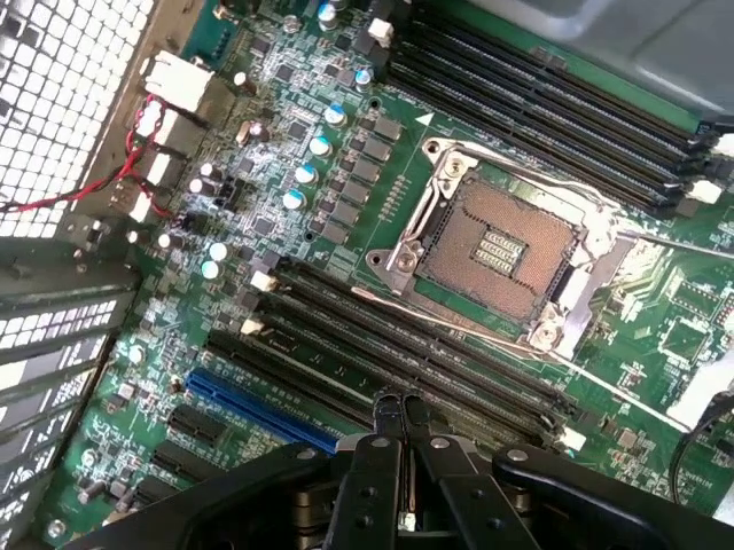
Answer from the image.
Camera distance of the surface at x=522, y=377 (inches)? 7.9 inches
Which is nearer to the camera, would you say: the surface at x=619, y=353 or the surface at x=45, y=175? the surface at x=45, y=175
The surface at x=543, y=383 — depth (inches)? 7.9 inches
